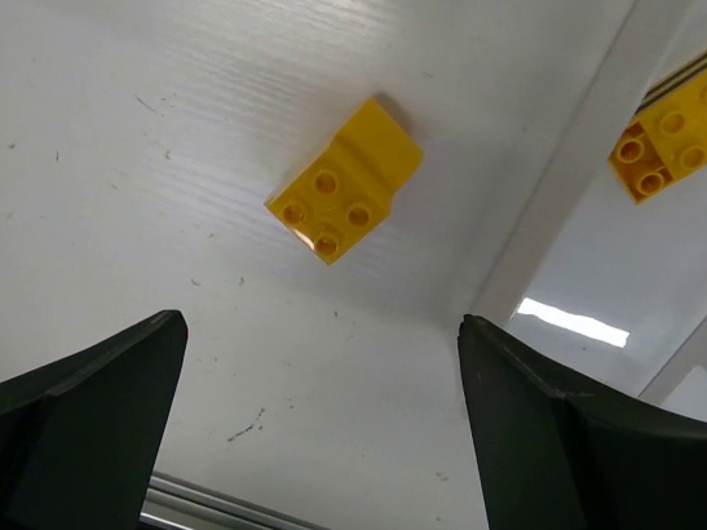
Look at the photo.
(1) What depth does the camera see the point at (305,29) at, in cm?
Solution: 20 centimetres
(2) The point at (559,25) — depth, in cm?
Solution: 19 centimetres
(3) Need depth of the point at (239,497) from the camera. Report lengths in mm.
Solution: 346 millimetres
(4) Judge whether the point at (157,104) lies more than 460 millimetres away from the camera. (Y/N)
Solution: N
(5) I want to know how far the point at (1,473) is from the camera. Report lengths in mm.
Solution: 69 millimetres
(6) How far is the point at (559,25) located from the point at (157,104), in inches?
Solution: 7 inches
